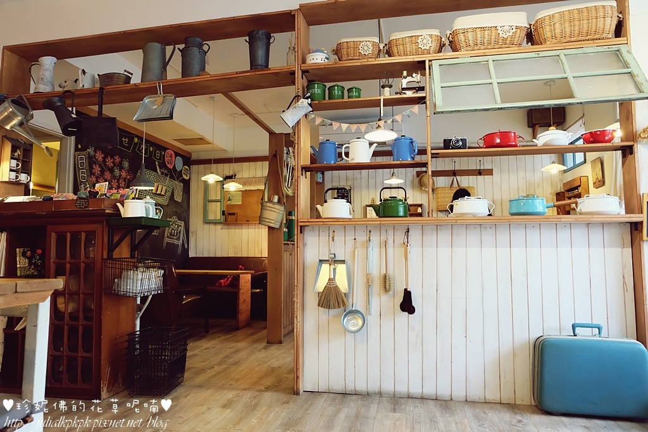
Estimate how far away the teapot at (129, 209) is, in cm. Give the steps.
Endpoints: (117, 205), (146, 205)
Physical size: about 19.4 cm
Size in pixels = 146 - 117 = 29 px
Focal length: about 430 px
Depth = focal length * physical size / size in pixels = 430 * 19.4 / 29 = 287.7 cm
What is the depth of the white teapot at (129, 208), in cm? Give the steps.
Endpoints: (117, 206), (145, 205)
Physical size: about 19.0 cm
Size in pixels = sqrt((145 - 117)^2 + (206 - 205)^2) = 28 px
Depth = focal length * physical size / size in pixels = 430 * 19.0 / 28 = 291.8 cm
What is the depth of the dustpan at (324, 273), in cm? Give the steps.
Endpoints: (314, 284), (348, 284)
Physical size: about 23.4 cm
Size in pixels = 348 - 314 = 34 px
Depth = focal length * physical size / size in pixels = 430 * 23.4 / 34 = 295.9 cm
